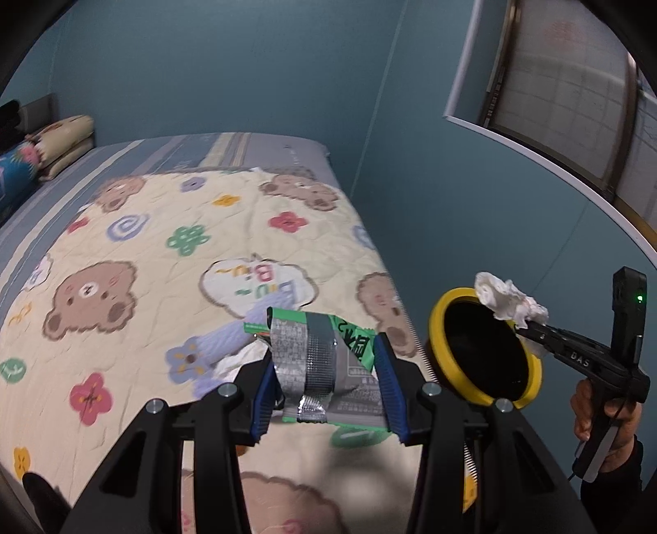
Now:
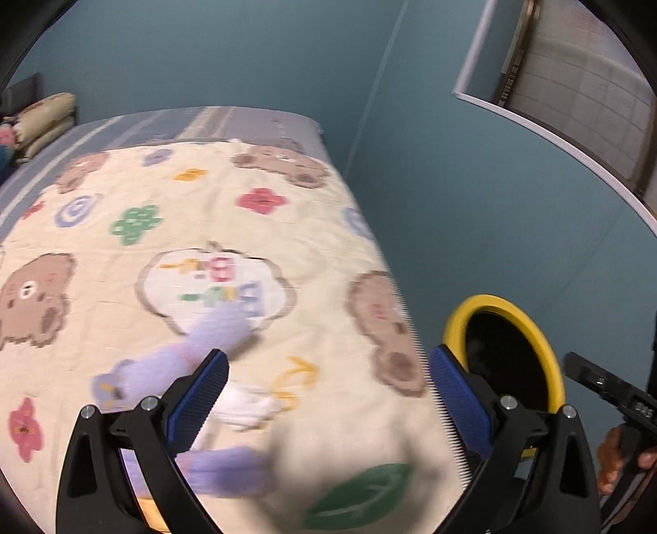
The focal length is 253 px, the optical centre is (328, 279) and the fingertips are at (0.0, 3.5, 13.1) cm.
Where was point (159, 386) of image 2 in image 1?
[224, 351]
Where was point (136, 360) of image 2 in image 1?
[204, 336]
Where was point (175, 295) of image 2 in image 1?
[231, 291]
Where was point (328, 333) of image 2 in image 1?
[343, 313]
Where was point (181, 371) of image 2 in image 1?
[243, 338]
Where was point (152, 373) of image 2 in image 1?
[218, 343]
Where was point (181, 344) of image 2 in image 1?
[240, 323]
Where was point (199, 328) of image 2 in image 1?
[252, 312]
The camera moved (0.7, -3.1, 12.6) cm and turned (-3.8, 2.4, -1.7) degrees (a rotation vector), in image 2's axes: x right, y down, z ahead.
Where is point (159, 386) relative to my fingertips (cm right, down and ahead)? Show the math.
Same point in image 1: (224, 351)
Lens distortion: too large to triangulate
Depth by eye ~ 17.3 cm
Right of the camera ~ -15.1 cm
Down from the camera ~ 9.5 cm
From the fingertips = (right, down, depth) - fingertips = (-15.1, 9.5, 17.3) - (0.0, 3.5, 13.1) = (-15.1, 6.0, 4.2) cm
Would closing now pinch that exact spot? no
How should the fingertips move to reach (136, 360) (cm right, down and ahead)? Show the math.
Same point in image 1: (204, 336)
Lens distortion: too large to triangulate
Depth by eye ~ 19.9 cm
Right of the camera ~ -20.2 cm
Down from the camera ~ 8.5 cm
From the fingertips = (right, down, depth) - fingertips = (-20.2, 8.5, 19.9) - (0.0, 3.5, 13.1) = (-20.2, 5.0, 6.8) cm
Would closing now pinch that exact spot? no
